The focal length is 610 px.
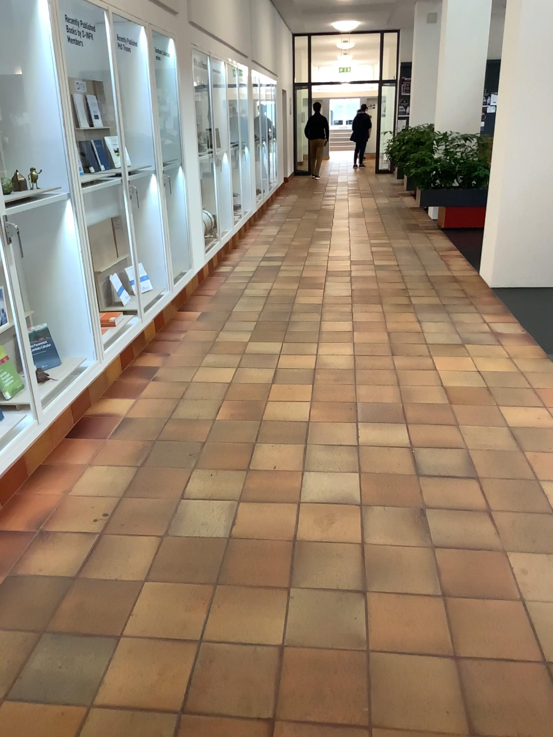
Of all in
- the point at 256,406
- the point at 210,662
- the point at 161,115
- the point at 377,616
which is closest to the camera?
the point at 210,662

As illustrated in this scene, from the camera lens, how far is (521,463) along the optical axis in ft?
9.12

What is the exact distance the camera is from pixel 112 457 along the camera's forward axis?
9.56ft

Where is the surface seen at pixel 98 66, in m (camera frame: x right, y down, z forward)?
(-1.26, -2.09, 4.36)

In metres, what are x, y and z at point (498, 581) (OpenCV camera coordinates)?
(0.75, 0.75, 2.07)

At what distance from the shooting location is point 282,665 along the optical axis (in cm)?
177

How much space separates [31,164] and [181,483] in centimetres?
188

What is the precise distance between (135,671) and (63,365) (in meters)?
2.03

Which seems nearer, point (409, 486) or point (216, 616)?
point (216, 616)

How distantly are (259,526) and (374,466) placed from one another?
2.20 ft

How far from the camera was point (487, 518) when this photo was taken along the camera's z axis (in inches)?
94.3

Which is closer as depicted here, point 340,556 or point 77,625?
point 77,625

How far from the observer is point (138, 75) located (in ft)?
14.7

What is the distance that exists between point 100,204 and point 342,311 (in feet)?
6.67

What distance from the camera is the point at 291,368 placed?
392cm

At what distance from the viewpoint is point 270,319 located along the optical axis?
4.82m

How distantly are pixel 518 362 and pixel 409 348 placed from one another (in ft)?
2.29

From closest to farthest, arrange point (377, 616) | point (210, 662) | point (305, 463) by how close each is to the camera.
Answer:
point (210, 662)
point (377, 616)
point (305, 463)

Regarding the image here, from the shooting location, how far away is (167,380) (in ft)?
12.4

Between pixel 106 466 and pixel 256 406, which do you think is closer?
pixel 106 466

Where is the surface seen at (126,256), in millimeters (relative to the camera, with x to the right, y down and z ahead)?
(-1183, -830, 4891)

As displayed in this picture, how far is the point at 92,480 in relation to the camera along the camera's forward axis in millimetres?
2730

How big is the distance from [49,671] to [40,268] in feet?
6.03
